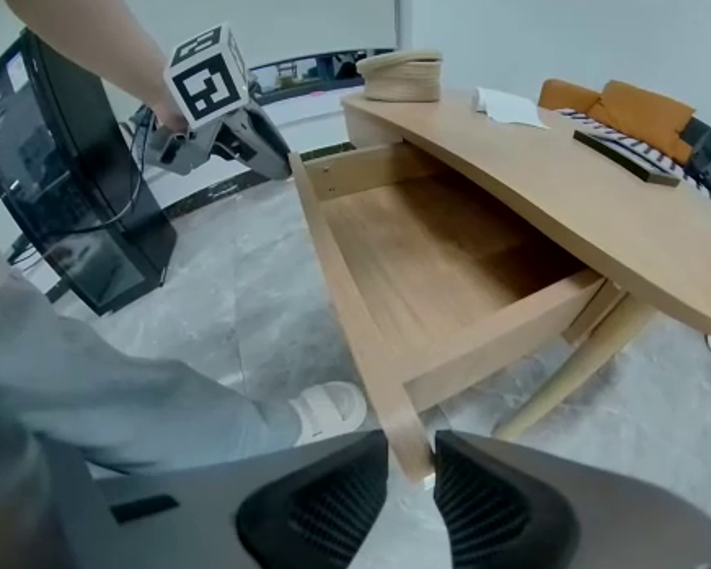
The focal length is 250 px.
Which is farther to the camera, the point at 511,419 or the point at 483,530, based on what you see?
the point at 511,419

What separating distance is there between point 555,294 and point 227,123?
0.35 metres

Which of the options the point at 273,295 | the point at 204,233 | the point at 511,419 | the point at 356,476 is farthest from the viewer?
the point at 204,233

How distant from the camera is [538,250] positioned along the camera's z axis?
22.2 centimetres

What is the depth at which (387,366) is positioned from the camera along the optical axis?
0.11m

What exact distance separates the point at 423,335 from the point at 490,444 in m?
0.12

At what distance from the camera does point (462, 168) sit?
0.22m

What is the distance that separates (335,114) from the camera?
1320 mm

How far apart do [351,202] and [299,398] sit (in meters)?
0.38

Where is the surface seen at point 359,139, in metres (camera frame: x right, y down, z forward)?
(-0.001, -0.377, 0.606)

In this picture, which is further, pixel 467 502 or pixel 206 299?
pixel 206 299

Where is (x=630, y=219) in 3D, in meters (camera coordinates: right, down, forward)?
(0.221, -0.064, 0.123)

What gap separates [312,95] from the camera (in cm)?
140.7

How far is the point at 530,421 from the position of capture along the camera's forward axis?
29.8cm

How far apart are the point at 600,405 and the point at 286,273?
1.00 metres

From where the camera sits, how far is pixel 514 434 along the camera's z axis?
345mm

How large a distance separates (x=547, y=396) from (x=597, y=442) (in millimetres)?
323

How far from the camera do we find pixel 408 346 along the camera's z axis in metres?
0.18

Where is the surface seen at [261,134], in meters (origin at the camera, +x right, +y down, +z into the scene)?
(-0.139, -0.212, 0.328)

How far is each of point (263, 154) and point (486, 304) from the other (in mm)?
308

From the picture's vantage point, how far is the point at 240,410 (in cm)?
34.2

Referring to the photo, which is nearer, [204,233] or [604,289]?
[604,289]

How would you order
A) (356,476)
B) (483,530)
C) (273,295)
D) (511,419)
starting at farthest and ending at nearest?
(273,295) → (511,419) → (356,476) → (483,530)
